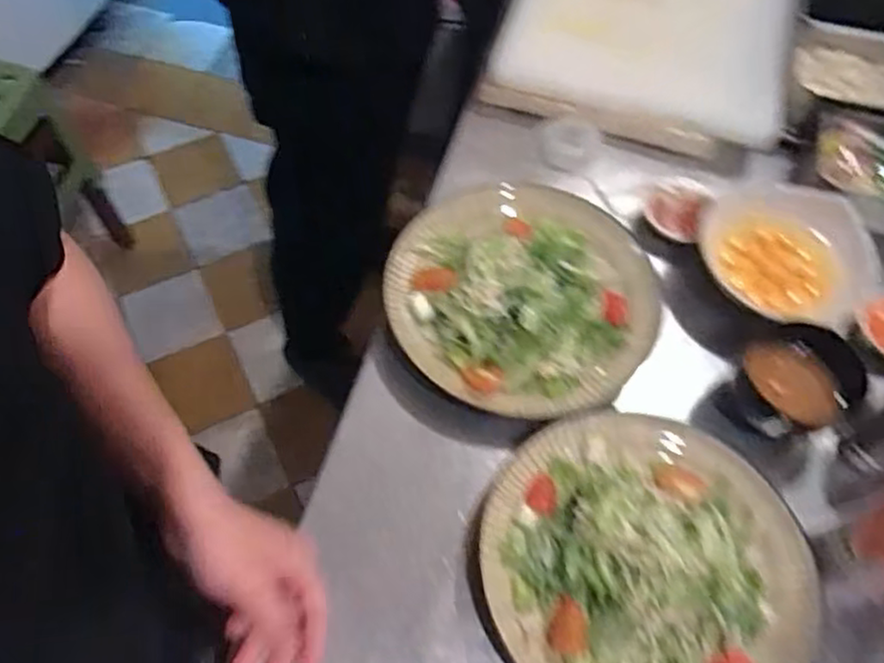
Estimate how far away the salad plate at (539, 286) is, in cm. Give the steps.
Edge pixels: (383, 304), (663, 306)
Physical size: about 25.9 cm
Size in the image = sqrt((663 - 383)^2 + (306 - 304)^2) = 280 px
Focal length: about 690 px
Depth = focal length * physical size / size in the image = 690 * 25.9 / 280 = 63.8 cm
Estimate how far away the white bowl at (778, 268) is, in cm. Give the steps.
Edge pixels: (701, 256), (879, 256)
Physical size: about 16.8 cm
Size in the image = 879 - 701 = 178 px
Depth = focal length * physical size / size in the image = 690 * 16.8 / 178 = 65.1 cm
